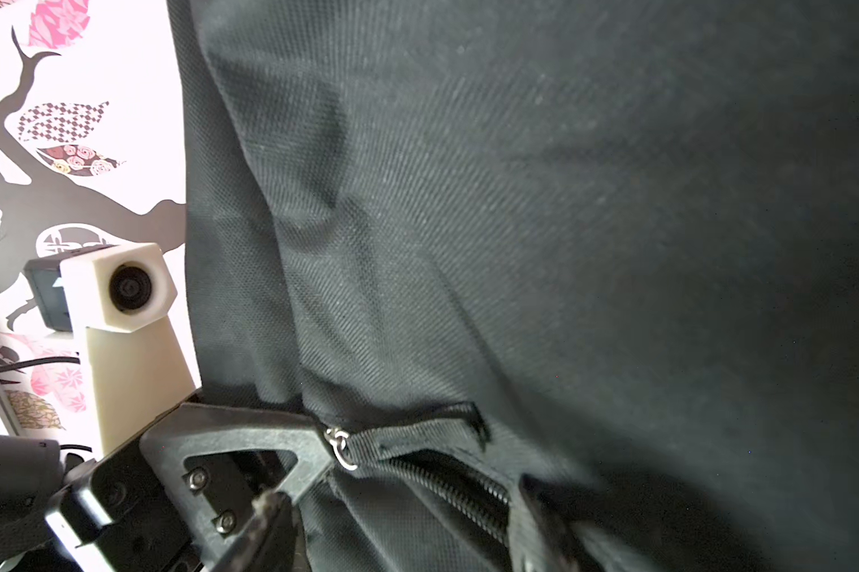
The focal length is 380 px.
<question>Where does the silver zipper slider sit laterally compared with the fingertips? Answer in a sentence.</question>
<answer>The lateral move that lines the hand up with the silver zipper slider is 0.028 m left.</answer>
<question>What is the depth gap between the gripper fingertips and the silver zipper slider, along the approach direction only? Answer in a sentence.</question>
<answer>For the fingertips to be even with the silver zipper slider, the arm must advance 0.034 m.</answer>
